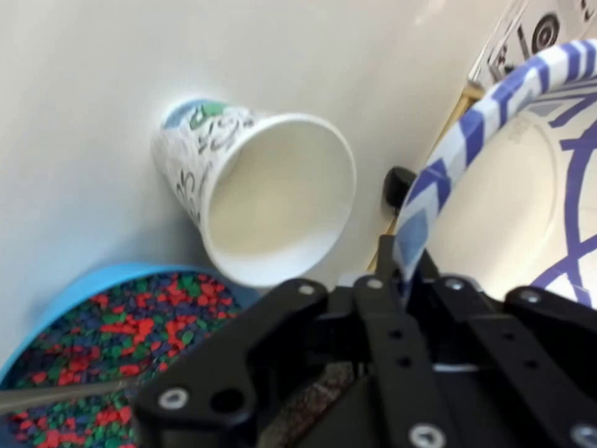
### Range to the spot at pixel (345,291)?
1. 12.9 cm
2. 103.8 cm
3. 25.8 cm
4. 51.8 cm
1.

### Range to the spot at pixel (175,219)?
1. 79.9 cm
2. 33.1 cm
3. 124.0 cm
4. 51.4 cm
2.

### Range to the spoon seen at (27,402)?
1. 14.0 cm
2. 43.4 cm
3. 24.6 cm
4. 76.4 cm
3.

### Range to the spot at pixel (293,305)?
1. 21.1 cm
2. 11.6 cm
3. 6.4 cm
2.

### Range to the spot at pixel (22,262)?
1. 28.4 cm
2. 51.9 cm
1.

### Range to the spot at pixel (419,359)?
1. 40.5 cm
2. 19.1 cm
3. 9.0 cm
3.

